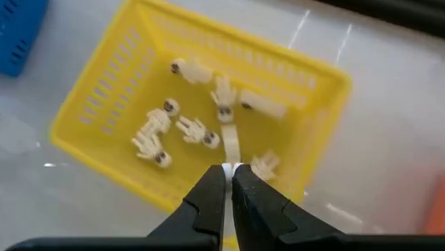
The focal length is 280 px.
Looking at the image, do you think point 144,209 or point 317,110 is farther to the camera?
point 144,209

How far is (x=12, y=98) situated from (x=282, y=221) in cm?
27.6

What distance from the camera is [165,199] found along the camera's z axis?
6.20 inches

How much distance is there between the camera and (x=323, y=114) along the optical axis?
16.6cm

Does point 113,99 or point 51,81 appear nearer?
point 113,99

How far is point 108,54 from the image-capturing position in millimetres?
184

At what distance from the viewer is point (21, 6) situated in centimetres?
22.7

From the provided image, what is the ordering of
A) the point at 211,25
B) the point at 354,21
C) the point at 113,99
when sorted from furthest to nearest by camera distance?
the point at 354,21
the point at 113,99
the point at 211,25

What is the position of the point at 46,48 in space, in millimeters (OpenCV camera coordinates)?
(-165, -72, 252)

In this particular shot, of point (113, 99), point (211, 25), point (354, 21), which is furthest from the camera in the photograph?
point (354, 21)

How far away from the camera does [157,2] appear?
0.183 meters

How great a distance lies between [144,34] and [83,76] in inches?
2.25

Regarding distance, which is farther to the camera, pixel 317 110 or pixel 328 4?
pixel 328 4

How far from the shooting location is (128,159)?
202mm

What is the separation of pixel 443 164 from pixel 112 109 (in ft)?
0.778

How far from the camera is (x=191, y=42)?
0.659 feet

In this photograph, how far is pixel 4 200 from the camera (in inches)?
8.66

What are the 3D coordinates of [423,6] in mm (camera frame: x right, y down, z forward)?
(146, -86, 212)

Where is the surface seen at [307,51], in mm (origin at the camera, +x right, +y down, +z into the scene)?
(67, -58, 226)

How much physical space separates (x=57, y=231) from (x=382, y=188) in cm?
24.5

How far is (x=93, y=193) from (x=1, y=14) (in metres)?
0.158

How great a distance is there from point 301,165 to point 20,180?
0.225 meters

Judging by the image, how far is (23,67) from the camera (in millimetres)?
249
